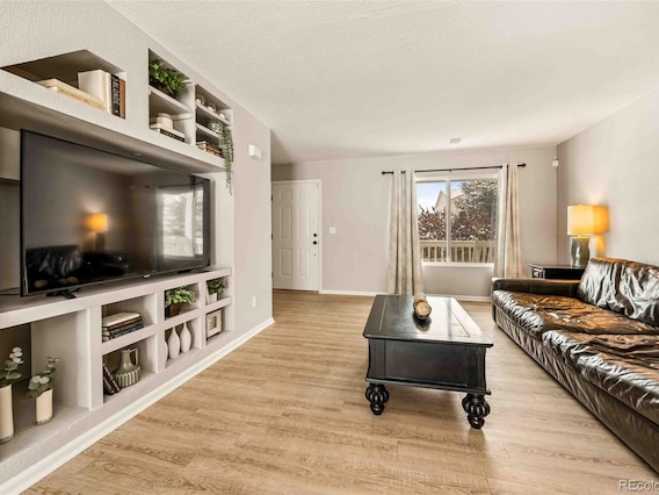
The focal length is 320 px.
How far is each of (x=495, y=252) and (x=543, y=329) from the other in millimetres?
2871

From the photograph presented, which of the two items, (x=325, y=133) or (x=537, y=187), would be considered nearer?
(x=325, y=133)

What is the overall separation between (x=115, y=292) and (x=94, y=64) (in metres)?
1.33

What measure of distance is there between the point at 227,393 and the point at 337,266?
3711 millimetres

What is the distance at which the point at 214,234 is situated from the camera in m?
3.03

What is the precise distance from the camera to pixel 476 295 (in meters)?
5.17

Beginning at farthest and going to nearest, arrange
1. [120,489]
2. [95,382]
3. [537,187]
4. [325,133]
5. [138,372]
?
[537,187], [325,133], [138,372], [95,382], [120,489]

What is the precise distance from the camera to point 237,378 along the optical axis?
2.39 m

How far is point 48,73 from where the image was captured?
1866 mm

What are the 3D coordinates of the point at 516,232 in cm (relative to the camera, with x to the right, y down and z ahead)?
(278, -22, 480)

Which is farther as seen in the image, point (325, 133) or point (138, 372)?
point (325, 133)

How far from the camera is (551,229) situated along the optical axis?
4.90 meters

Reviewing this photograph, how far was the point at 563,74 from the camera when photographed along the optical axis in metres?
2.63

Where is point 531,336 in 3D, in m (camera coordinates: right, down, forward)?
(1.58, 0.70, 2.53)

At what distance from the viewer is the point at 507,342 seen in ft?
10.5

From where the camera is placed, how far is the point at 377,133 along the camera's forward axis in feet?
13.5

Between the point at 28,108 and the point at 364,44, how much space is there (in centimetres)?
194

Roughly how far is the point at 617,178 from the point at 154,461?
185 inches

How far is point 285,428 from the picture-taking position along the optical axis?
70.5 inches

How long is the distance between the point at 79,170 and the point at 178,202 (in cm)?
80

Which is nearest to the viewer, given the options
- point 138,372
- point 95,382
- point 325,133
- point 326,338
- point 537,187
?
point 95,382

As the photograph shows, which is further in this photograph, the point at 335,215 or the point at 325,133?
the point at 335,215

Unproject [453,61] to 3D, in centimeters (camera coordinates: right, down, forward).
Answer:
(92, -139, 239)
